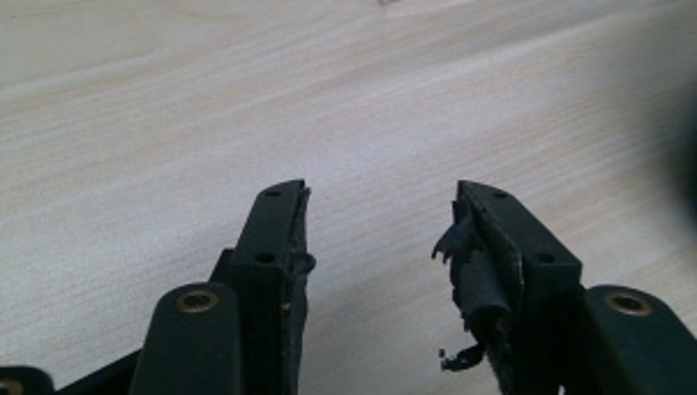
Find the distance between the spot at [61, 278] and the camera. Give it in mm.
123 millimetres

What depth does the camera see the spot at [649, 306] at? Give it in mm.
70 millimetres

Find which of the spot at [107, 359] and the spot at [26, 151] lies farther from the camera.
the spot at [26, 151]

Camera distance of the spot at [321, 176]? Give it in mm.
149 millimetres

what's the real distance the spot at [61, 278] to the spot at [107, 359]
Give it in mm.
25 millimetres

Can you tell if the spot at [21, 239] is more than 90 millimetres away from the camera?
yes

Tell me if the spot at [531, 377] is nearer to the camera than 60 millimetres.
no

